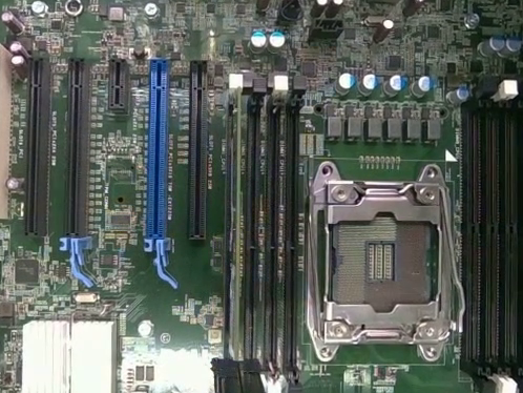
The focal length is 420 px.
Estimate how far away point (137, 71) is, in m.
0.220
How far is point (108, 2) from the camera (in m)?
0.220
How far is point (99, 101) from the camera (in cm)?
21.9
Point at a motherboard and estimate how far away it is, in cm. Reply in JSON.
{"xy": [258, 167], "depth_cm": 21.9}
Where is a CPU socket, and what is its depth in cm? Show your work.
Position in the image: (382, 276)
Edges: (384, 182), (384, 343)
Size in the image = 343 - 182 = 161 px
Actual size ≈ 8.4 cm
Distance = focal length * actual size / size in the image = 420 * 8.4 / 161 = 21.9 cm
